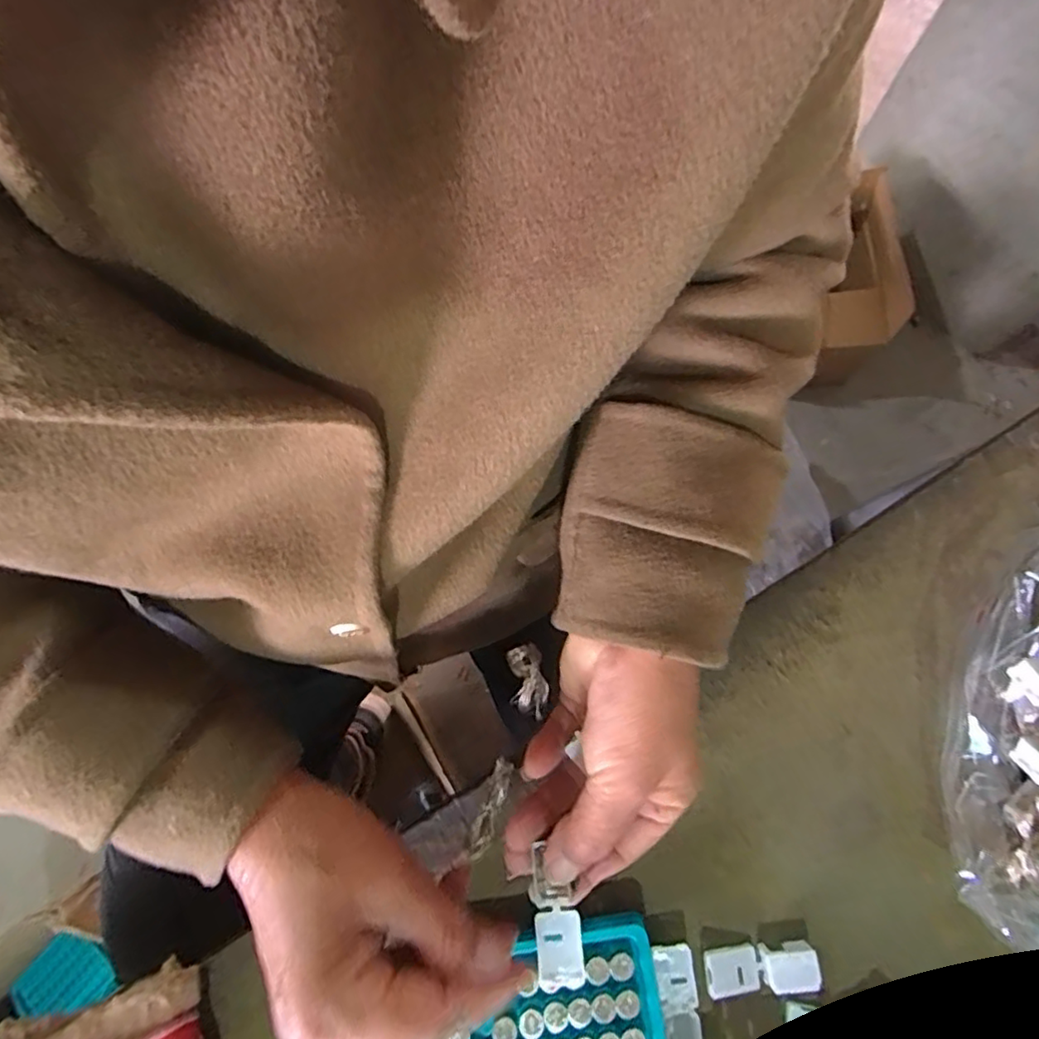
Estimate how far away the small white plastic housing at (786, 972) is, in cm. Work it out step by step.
Edge pixels: (760, 968), (821, 969)
Actual span ≈ 3.0 cm
Apparent span = sqrt((821 - 760)^2 + (969 - 968)^2) = 61 px
Focal length ≈ 590 px
Distance from the camera = focal length * actual span / apparent span = 590 * 3.0 / 61 = 29.0 cm
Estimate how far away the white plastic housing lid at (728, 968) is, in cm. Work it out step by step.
Edge pixels: (705, 977), (760, 967)
Actual span ≈ 2.7 cm
Apparent span = sqrt((760 - 705)^2 + (977 - 967)^2) = 56 px
Distance from the camera = focal length * actual span / apparent span = 590 * 2.7 / 56 = 28.4 cm
